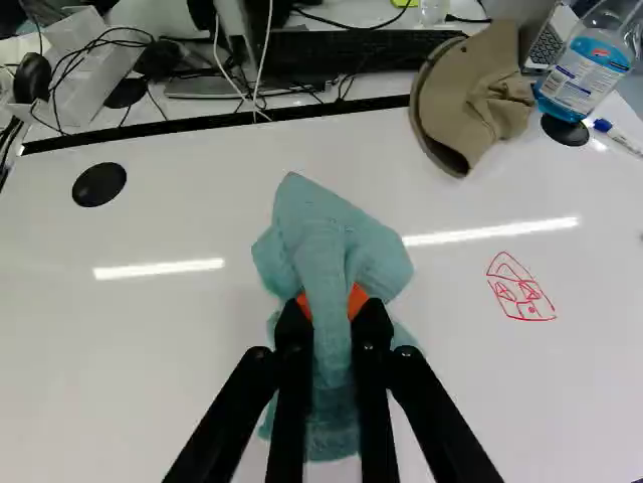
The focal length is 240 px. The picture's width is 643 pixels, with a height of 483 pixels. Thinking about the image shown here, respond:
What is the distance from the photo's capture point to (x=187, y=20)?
0.45 meters

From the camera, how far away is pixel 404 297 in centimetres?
32.0

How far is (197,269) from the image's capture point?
0.34 metres

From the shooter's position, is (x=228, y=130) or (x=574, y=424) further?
(x=228, y=130)

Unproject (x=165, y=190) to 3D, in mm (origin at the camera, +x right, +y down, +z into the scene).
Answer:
(-268, -97, 386)

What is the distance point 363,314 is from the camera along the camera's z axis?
0.13 metres

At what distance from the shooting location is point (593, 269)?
0.33 meters

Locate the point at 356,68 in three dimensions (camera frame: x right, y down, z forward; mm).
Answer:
(50, -352, 462)

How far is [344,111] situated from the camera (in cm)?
45.8

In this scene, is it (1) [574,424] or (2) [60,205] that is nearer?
(1) [574,424]

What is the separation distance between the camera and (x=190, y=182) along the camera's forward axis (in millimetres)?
392

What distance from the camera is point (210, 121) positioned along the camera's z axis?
1.452 feet

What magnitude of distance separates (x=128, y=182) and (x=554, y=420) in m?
0.68

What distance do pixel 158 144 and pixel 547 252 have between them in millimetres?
654

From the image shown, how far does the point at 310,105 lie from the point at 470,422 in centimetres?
53.9

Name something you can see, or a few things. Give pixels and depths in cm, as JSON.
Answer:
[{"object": "bottle", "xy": [588, 71], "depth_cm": 36.2}, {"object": "glossy tabletop", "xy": [152, 372], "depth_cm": 28.6}, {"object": "green towel", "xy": [326, 252], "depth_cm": 13.1}]

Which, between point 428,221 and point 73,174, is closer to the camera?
point 428,221

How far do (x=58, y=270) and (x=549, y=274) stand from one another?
0.70 metres
